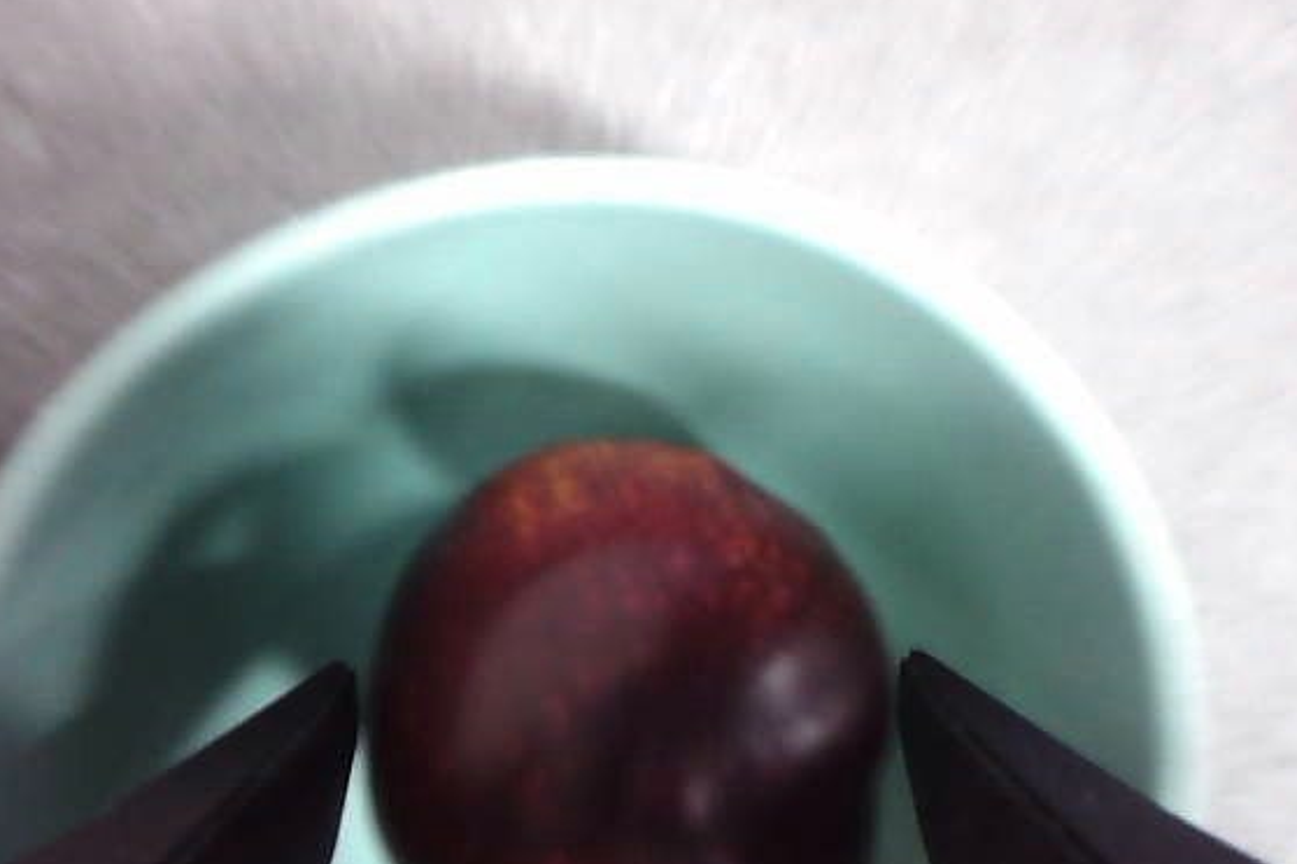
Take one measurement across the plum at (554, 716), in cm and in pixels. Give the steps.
Real span ≈ 5.3 cm
Edges: (371, 716), (888, 716)
Apparent span = 888 - 371 = 517 px
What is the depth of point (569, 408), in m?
0.144
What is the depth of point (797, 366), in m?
0.122
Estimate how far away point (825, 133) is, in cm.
15.5
